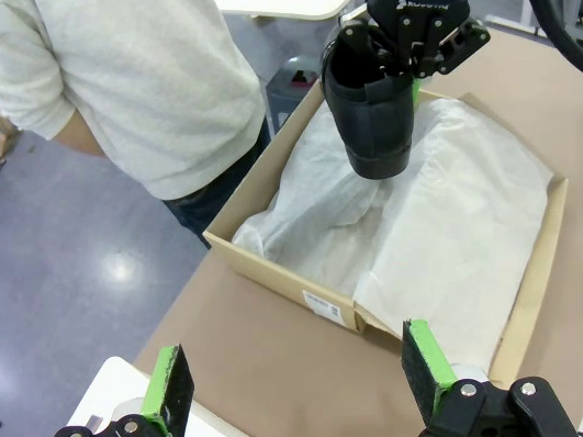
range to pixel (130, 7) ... 0.47 metres
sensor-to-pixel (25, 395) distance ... 1.54 metres
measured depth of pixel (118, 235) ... 1.91 metres
